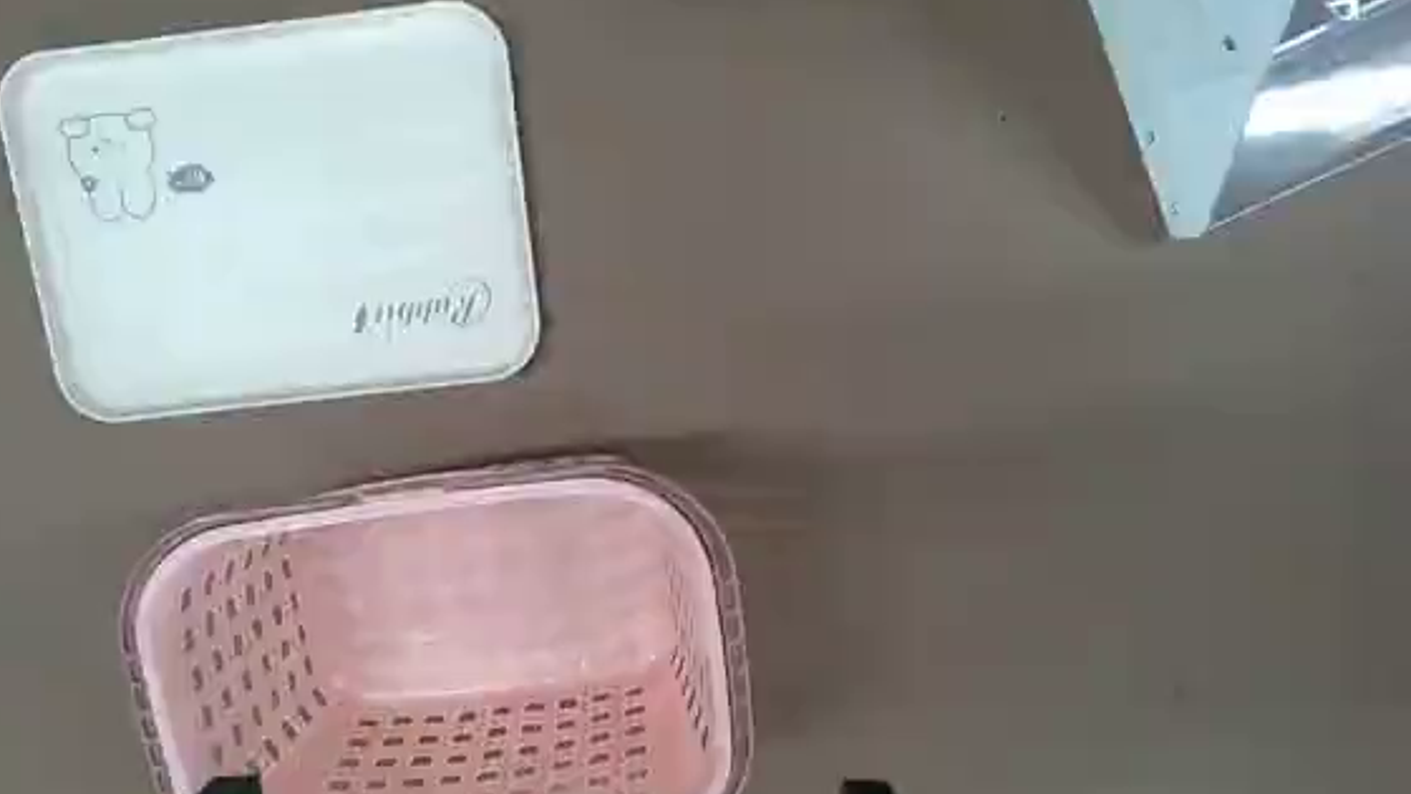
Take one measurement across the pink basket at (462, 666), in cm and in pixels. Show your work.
Actual size ≈ 29.8 cm
Edge pixels: (138, 705), (742, 639)
Size in pixels = √((742 − 138)² + (705 − 639)²) = 608 px
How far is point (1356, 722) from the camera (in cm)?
65.0
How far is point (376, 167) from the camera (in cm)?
58.8
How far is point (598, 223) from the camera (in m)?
0.59
